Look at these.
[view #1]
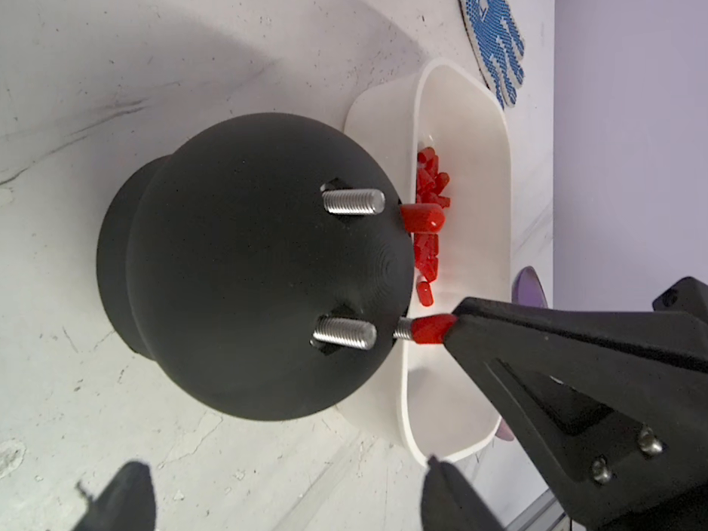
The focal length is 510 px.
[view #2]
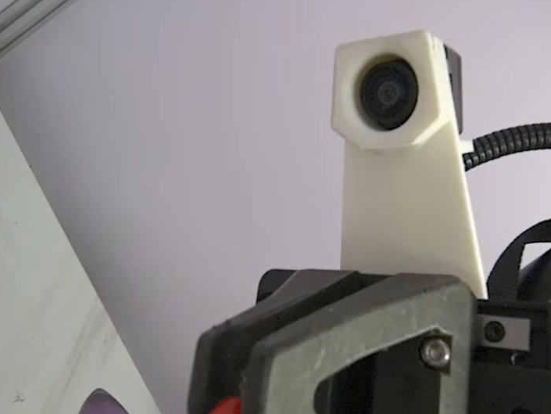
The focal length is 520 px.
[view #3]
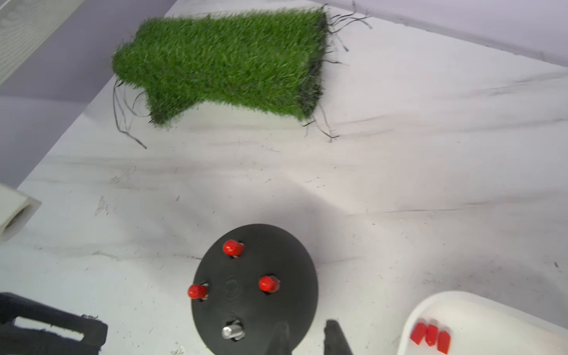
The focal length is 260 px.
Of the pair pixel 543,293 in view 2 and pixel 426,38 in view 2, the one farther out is pixel 543,293 in view 2.
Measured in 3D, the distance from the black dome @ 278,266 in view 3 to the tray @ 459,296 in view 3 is 15.4 cm.
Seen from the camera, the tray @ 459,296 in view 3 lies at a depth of 20.6 cm.
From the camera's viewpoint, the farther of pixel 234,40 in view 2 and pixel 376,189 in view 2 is pixel 234,40 in view 2.
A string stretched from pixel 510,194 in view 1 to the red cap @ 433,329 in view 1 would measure 27.1 cm.
